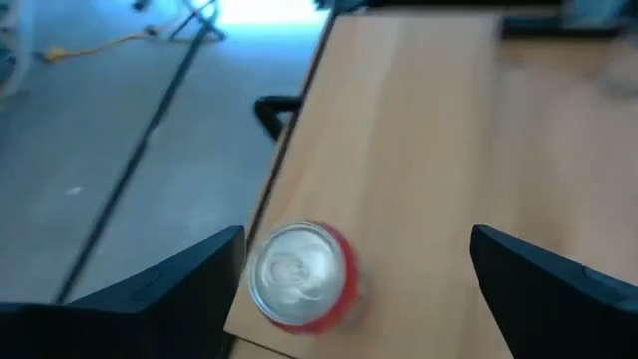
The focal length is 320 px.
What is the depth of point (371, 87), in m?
0.365
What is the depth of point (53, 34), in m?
2.278
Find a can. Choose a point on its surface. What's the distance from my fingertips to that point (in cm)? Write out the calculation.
Where the fingertips would meet: pixel (351, 239), depth ≈ 11.0 cm
Can: pixel (304, 272), depth ≈ 17.7 cm
Ahead = object depth - fingertip depth = 17.7 - 11.0 = 6.7 cm
Right of the fingertips ≈ -2.0 cm
Down from the fingertips ≈ 3.0 cm
Straight-line distance = √(ahead² + right² + down²) = √(6.7² + (-2.0)² + 3.0²) = 7.6 cm
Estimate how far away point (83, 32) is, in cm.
220.9
